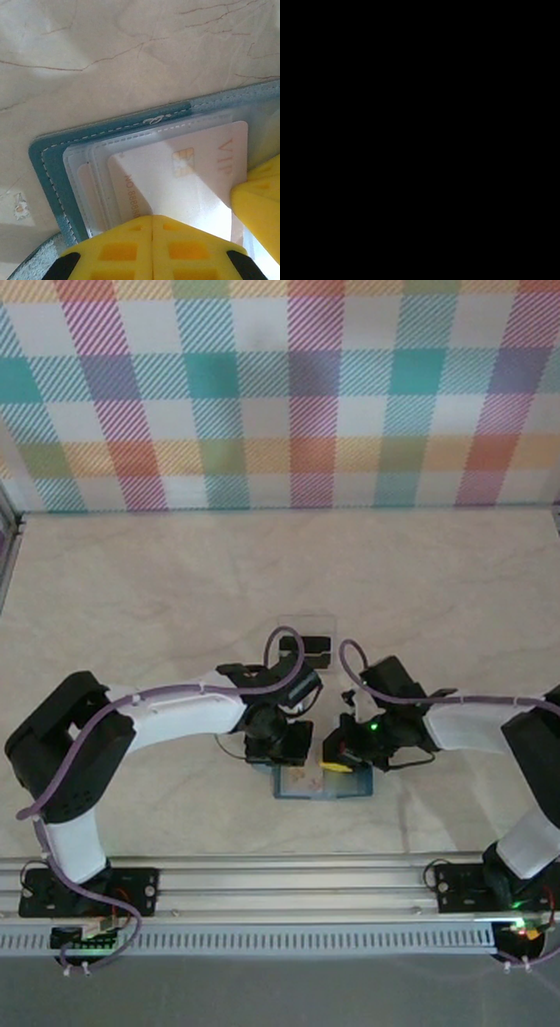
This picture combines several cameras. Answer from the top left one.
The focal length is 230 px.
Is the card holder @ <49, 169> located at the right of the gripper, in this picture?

no

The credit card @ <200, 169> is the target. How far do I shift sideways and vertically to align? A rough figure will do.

right: 2 cm, up: 2 cm

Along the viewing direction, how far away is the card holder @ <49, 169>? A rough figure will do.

8 cm

